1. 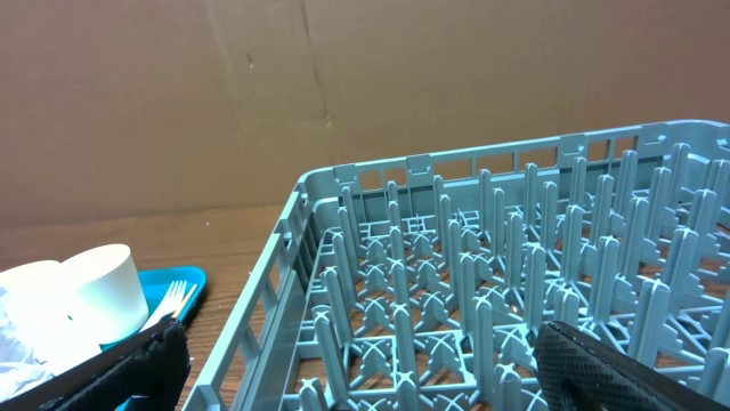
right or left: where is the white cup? left
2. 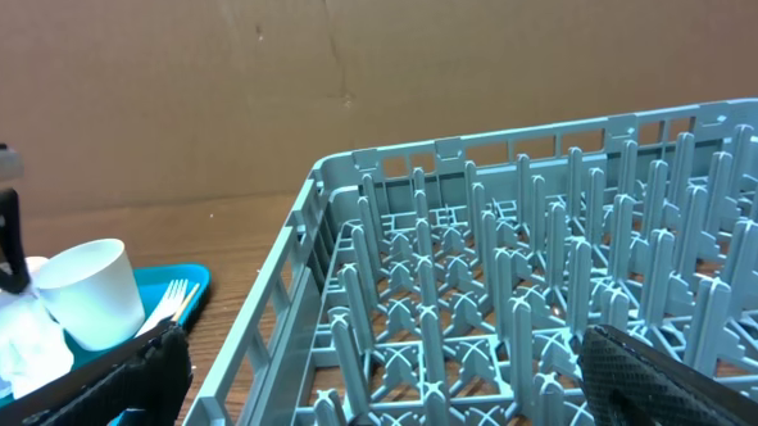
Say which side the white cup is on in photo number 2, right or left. left
